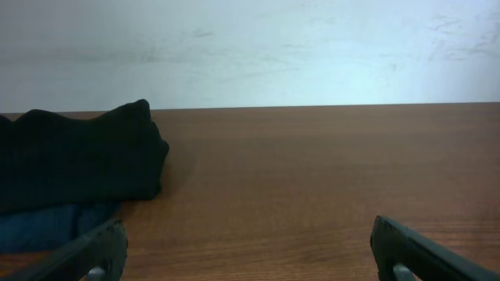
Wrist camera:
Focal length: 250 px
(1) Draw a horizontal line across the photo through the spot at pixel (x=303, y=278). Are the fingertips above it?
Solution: yes
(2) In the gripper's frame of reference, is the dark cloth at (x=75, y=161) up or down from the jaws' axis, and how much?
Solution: down 10.2 cm
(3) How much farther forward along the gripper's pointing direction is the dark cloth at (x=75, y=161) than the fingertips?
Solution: 22.2 cm
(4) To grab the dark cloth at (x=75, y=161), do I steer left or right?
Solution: left
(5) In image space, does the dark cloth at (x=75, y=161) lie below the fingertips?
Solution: no
